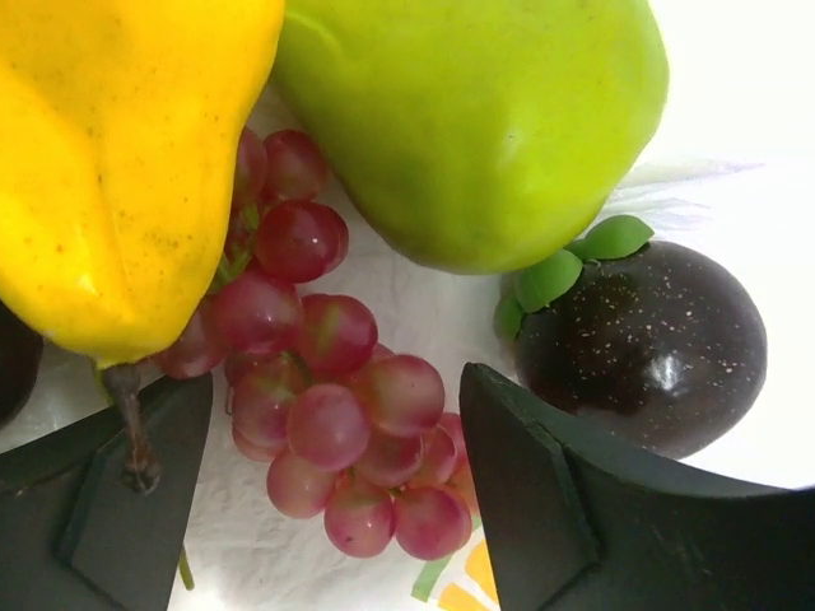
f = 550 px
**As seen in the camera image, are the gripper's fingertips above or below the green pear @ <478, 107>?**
below

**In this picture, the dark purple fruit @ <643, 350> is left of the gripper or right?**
right

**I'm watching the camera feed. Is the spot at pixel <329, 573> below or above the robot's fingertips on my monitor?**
below

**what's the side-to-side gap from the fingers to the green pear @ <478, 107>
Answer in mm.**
right: 27 mm

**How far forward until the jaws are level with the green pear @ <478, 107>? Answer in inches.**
~0.4 in

